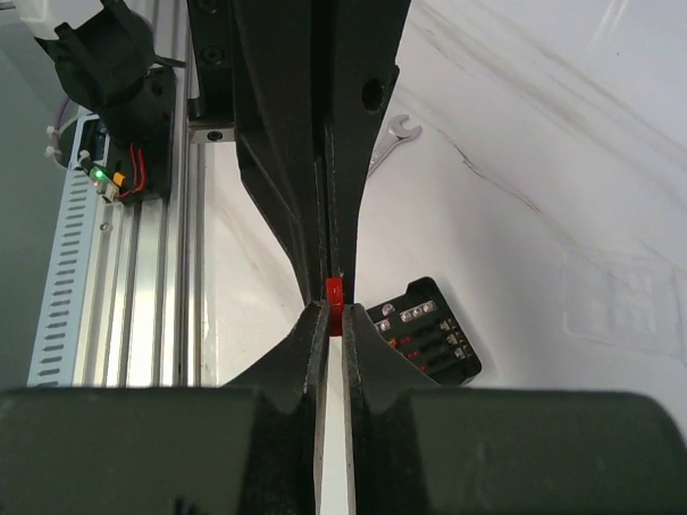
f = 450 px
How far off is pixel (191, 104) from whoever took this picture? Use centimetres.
18.0 cm.

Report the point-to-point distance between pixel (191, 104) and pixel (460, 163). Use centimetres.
33.9 cm.

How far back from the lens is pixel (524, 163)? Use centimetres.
45.7 cm.

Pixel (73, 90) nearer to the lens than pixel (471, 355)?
Nope.

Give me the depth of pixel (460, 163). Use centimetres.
46.3 cm.

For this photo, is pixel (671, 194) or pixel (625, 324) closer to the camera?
Pixel (625, 324).

